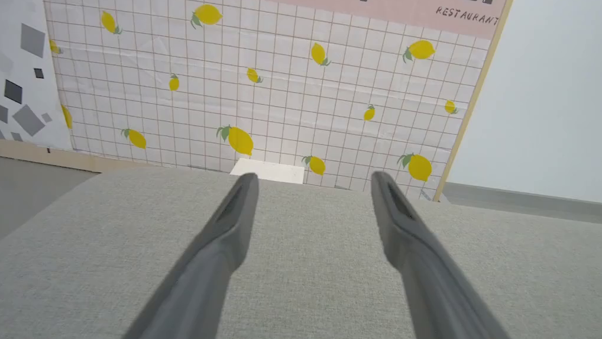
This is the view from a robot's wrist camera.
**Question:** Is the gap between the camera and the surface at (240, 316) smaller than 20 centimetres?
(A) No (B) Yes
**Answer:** (A)

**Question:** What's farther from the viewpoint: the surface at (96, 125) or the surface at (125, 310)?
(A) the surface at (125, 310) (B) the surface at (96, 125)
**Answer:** (B)

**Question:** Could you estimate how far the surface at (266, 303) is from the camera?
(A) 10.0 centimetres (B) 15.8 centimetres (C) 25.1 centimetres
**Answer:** (C)

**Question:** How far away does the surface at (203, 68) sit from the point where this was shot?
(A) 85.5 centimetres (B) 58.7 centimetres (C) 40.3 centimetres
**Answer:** (A)

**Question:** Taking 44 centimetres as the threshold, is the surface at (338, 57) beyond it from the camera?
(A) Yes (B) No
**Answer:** (A)

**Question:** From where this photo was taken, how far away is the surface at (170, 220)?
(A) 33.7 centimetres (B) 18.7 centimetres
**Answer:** (A)

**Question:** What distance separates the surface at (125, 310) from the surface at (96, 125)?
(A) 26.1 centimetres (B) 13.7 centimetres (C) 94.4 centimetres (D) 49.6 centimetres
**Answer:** (C)

